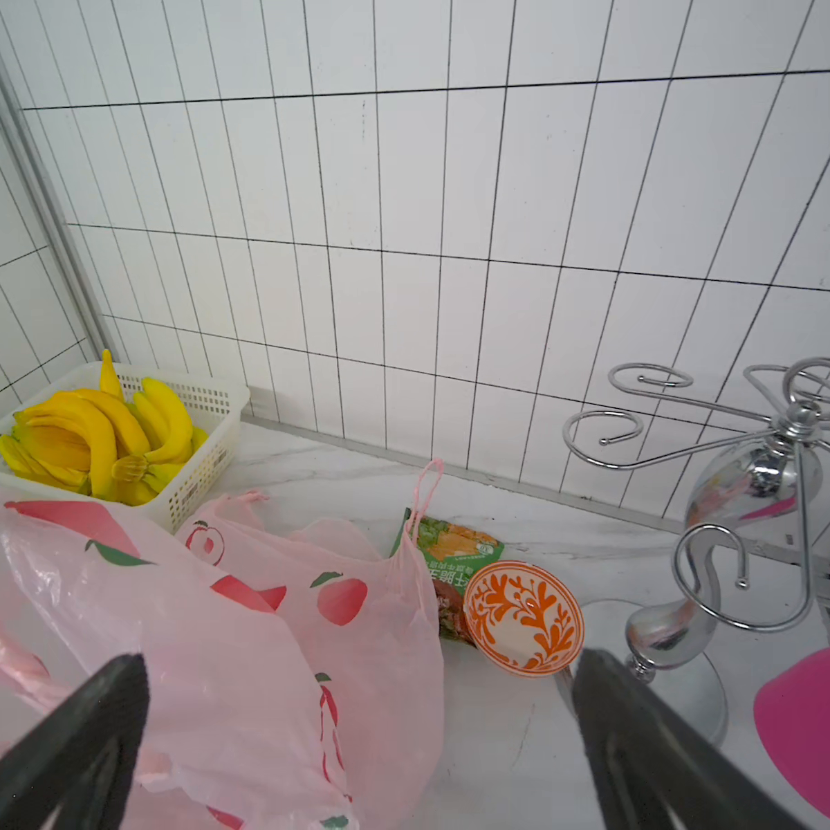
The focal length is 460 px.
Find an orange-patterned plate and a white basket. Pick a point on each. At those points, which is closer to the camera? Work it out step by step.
Orange-patterned plate: pixel (524, 615), depth ~ 50.2 cm
White basket: pixel (216, 399), depth ~ 74.8 cm
Comparison: 50.2 < 74.8
Answer: orange-patterned plate
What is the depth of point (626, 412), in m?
0.574
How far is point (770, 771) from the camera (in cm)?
40.1
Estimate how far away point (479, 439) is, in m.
0.687
